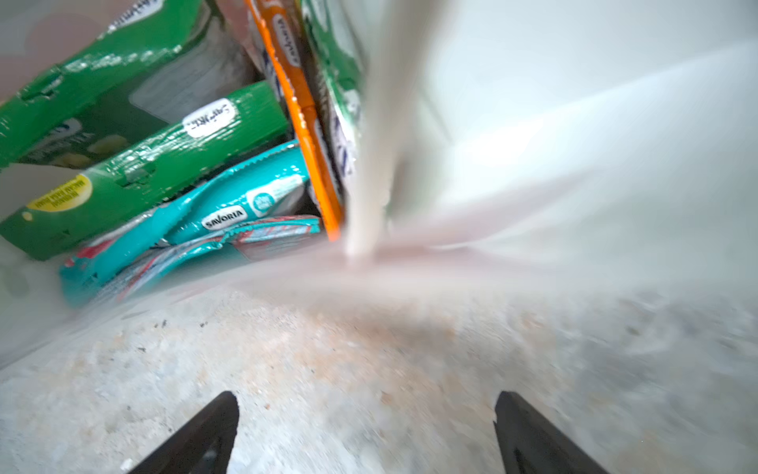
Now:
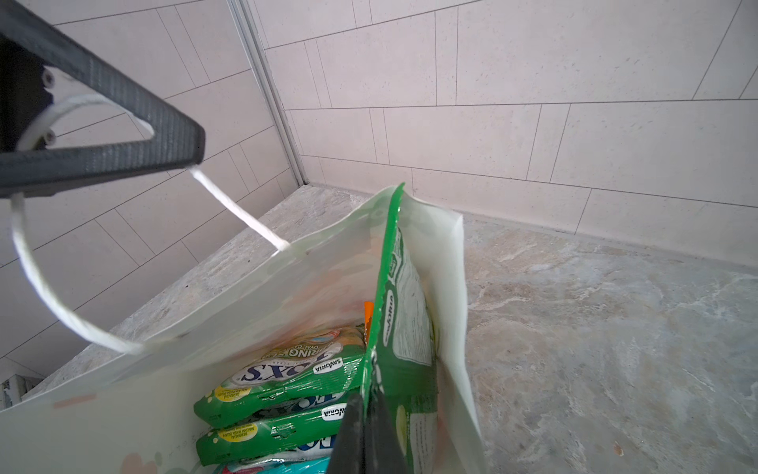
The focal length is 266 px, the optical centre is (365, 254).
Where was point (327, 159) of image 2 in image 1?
out of view
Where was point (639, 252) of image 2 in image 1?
out of view
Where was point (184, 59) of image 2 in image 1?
out of view
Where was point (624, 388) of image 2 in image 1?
out of view
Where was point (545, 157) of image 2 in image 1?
out of view
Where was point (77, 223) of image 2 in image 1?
out of view
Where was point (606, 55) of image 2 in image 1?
out of view
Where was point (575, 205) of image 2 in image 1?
out of view
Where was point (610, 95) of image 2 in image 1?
out of view
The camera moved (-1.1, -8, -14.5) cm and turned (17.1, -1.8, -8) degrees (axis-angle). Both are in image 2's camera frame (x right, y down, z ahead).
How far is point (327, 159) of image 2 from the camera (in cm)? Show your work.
Same point in image 1: out of view, so can't triangulate
Depth by eye ≈ 76.7 cm
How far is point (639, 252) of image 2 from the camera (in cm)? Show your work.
Same point in image 1: out of view, so can't triangulate
Depth by eye ≈ 41.5 cm
